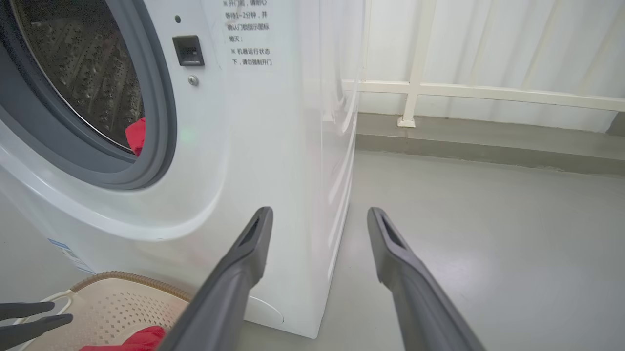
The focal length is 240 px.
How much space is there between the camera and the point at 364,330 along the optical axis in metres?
0.428

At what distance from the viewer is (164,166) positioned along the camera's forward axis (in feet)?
0.877

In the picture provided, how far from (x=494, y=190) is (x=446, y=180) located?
139 millimetres

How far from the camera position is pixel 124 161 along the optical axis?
0.360 m

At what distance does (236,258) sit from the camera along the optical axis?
0.071 meters

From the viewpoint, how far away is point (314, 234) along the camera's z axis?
0.255 meters

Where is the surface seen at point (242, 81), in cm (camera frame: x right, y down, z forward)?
(-4.6, -6.4, 16.3)

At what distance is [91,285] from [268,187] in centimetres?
41.0

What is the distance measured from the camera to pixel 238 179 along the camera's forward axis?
21.9 cm

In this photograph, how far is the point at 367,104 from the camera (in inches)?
39.94

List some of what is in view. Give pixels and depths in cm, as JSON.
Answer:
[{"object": "white railing", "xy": [464, 93], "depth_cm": 85.4}]

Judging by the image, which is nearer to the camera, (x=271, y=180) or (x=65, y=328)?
(x=271, y=180)

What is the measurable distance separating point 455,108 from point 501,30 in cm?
30.4

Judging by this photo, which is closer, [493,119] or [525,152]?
[525,152]

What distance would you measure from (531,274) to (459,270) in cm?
15.3

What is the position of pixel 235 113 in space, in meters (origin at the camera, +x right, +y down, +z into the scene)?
(-0.056, -0.046, 0.180)

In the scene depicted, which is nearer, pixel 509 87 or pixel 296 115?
pixel 296 115

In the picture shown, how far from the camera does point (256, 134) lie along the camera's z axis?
7.31 inches
